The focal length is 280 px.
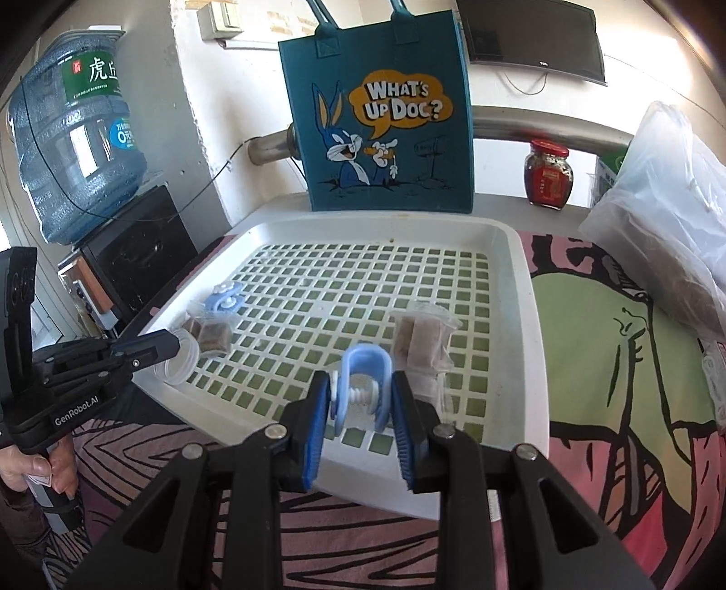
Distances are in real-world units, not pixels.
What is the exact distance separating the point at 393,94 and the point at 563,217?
0.296m

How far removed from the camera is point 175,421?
0.172 meters

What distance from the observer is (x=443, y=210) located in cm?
36.5

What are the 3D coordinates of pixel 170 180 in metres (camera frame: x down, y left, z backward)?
(-0.264, 0.397, -0.441)

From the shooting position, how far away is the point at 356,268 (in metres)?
0.262

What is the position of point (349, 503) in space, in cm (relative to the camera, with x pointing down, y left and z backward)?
(10.5, 0.5, -12.2)

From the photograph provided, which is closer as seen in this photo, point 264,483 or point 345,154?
point 264,483

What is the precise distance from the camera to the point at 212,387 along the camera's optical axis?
180 mm

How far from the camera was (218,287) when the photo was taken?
0.234 meters

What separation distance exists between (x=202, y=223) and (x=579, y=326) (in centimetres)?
61.5

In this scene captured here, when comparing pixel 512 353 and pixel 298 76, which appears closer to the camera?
pixel 512 353

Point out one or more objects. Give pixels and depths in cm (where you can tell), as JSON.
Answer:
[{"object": "light-blue clip", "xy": [364, 363], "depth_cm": 12.4}, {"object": "water bottle", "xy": [76, 149]}]

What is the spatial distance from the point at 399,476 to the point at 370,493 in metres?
0.030

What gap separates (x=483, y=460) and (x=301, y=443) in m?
0.055

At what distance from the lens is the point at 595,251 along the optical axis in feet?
0.760

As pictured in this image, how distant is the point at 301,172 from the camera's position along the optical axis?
0.641 metres

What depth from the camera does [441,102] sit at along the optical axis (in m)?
0.274

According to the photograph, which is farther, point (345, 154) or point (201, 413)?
point (345, 154)
